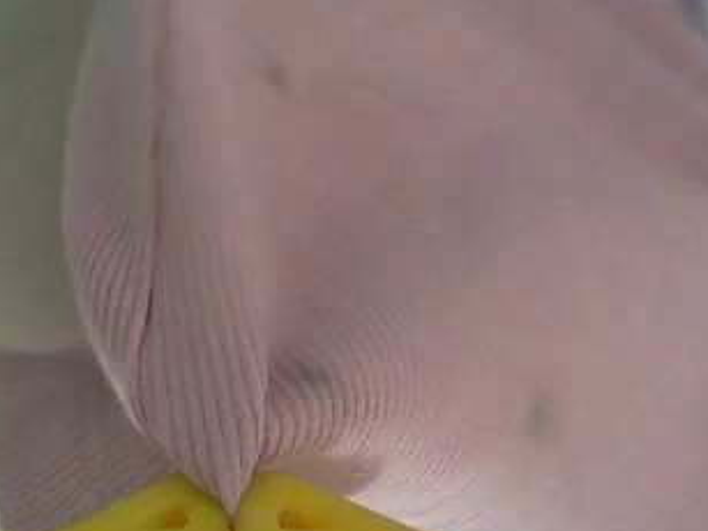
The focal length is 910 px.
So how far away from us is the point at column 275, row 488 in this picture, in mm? Approximately 86 mm
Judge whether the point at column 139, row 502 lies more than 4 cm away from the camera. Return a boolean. True
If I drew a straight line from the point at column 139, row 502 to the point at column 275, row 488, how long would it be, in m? Approximately 0.013 m
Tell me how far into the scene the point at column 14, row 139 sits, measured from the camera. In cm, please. Approximately 29.9 cm
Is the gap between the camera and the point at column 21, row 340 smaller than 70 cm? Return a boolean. True
